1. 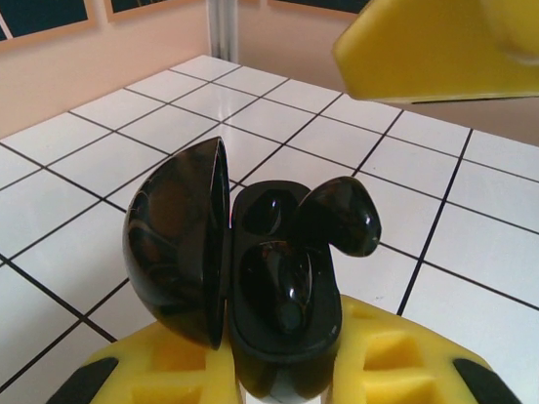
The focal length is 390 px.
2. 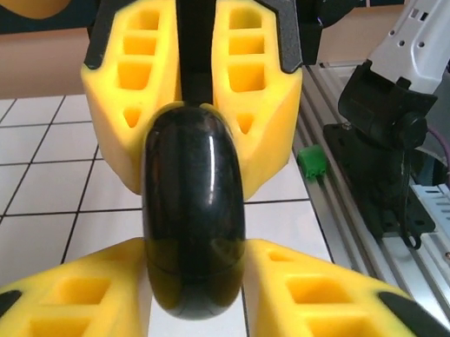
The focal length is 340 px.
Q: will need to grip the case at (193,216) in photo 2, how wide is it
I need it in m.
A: Roughly 0.020 m.
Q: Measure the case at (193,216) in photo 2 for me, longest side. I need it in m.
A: Roughly 0.043 m.
